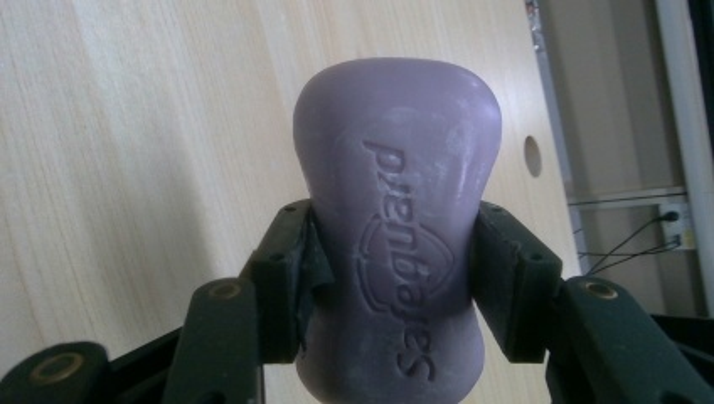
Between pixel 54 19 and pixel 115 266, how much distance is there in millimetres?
92

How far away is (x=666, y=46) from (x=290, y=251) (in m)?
1.250

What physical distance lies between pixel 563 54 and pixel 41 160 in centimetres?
145.2

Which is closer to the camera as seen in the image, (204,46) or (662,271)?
(204,46)

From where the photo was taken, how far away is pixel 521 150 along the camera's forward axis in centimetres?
41.7

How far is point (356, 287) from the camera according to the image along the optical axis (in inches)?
3.25

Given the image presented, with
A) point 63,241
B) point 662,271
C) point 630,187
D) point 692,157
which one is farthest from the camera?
point 630,187

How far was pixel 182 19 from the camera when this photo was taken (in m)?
0.162

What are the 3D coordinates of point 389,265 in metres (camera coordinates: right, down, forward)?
(0.007, 0.014, 0.081)

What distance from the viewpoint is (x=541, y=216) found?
0.441 meters

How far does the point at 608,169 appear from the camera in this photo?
1.154 m

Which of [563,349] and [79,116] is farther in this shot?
[79,116]

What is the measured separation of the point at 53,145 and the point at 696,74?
1.220 m

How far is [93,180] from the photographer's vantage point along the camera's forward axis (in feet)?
0.442

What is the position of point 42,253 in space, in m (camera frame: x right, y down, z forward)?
(-0.106, 0.018, 0.123)

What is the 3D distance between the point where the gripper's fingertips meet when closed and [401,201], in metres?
0.034

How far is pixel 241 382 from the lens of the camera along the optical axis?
0.158ft

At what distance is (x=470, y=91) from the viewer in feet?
0.254

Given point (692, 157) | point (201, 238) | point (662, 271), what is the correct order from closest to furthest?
point (201, 238), point (692, 157), point (662, 271)

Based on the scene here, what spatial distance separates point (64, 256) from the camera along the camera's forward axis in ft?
0.416

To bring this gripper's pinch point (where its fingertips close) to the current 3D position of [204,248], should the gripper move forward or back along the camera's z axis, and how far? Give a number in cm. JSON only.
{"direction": "forward", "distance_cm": 4.8}

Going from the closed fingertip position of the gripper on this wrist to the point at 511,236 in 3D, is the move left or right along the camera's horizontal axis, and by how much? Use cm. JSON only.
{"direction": "right", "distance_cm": 2.4}

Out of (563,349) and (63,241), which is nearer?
(563,349)

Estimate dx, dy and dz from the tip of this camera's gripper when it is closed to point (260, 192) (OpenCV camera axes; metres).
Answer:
(-0.057, -0.011, 0.070)

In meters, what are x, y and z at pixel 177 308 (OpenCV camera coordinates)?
(-0.074, 0.045, 0.151)

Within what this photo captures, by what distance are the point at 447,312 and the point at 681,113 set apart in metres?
1.173

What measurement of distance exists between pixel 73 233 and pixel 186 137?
0.056 metres
